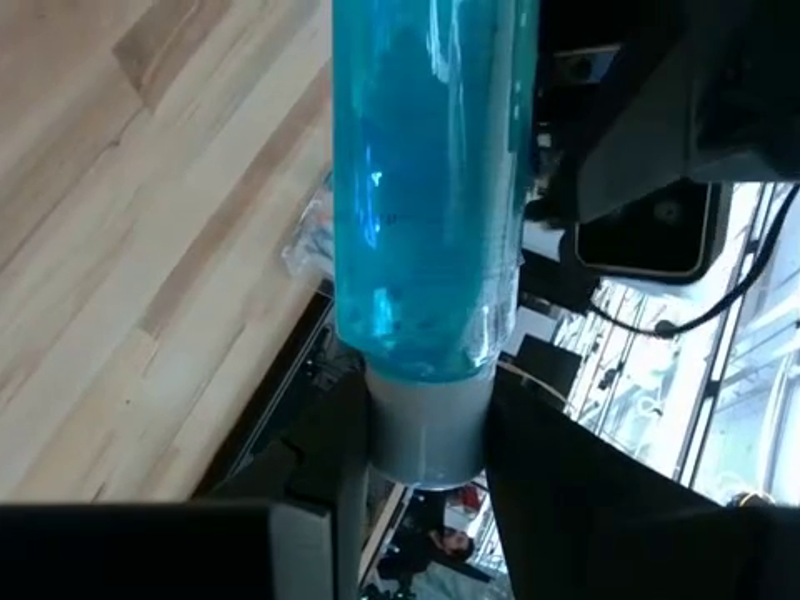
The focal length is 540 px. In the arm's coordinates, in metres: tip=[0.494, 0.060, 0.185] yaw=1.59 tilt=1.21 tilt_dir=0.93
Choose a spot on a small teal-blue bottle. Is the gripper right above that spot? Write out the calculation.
Small teal-blue bottle: pixel (434, 57)
Going straight down, the gripper lands: left of the picture
Error right in the picture ≈ 0.015 m
Error up in the picture ≈ 0.061 m
Picture right, in the arm's axes = (cos(yaw), sin(yaw)) = (cos(1.59), sin(1.59)) = (-0.019, 1.000)
Picture up, in the arm's axes = (-sin(yaw), cos(yaw)) = (-1.000, -0.019)
Move = error right × picture right + error up × picture up = 0.015 × (-0.019, 1.000) + 0.061 × (-1.000, -0.019) = (-0.061, 0.014) m
Goal = tip + move = (0.494, 0.060) + (-0.061, 0.014) = (0.433, 0.074) m
Distance to move = √((-0.061)² + 0.014²) = 0.063 m
Lined up (within 0.02 m)? 0.063 ≥ 0.02, so no
